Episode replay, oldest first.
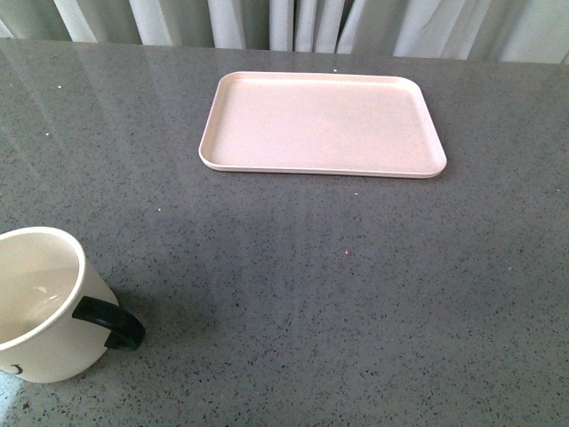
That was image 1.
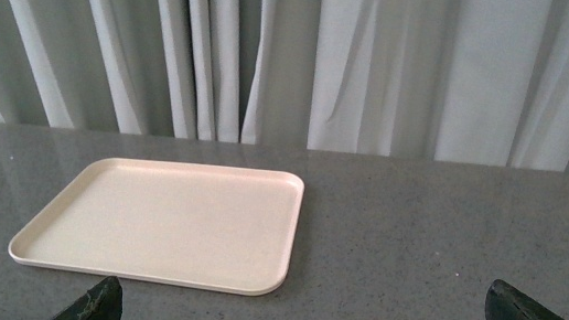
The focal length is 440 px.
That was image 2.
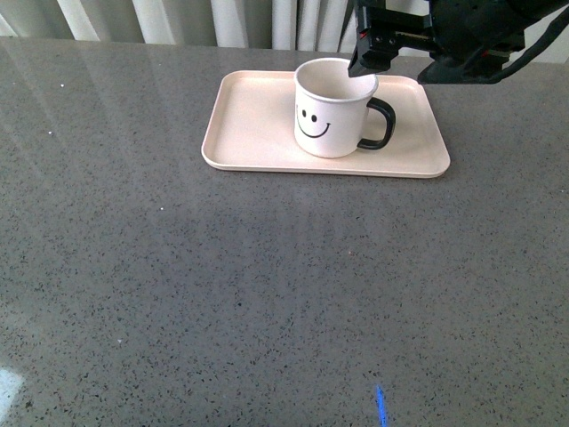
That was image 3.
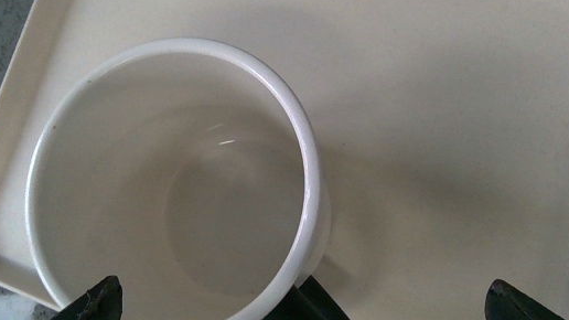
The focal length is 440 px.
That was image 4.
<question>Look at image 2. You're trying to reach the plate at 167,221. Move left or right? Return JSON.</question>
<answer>{"estimate": "left"}</answer>
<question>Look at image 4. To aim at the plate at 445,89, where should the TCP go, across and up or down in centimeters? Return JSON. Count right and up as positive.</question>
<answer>{"right_cm": 7, "up_cm": 1}</answer>
